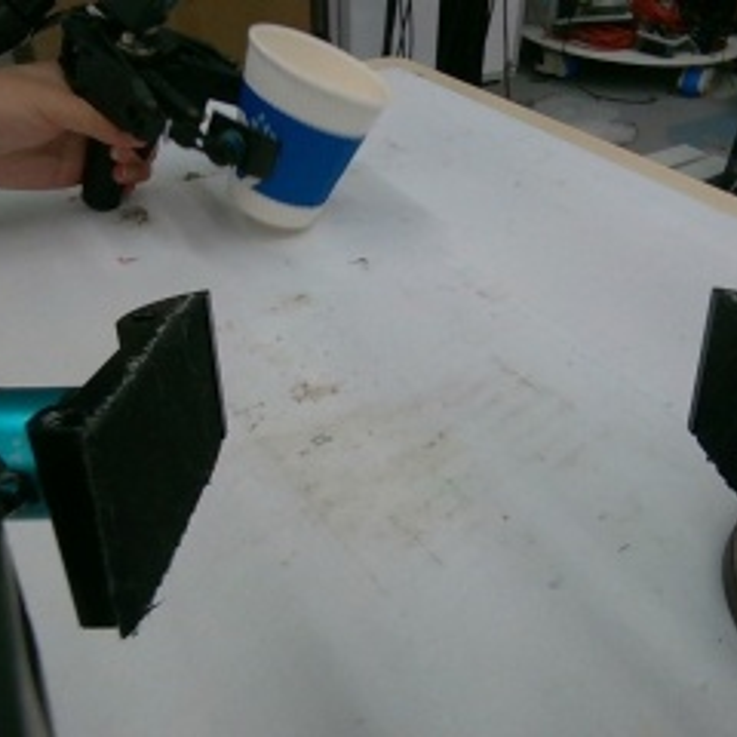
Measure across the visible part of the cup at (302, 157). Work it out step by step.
True size ≈ 10.9 cm
Endpoints: (291, 229), (322, 44)
Size in the image = sqrt((322 - 291)^2 + (229 - 44)^2) = 188 px
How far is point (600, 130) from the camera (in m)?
2.375
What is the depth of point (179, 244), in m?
0.406
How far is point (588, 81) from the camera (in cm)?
279.7
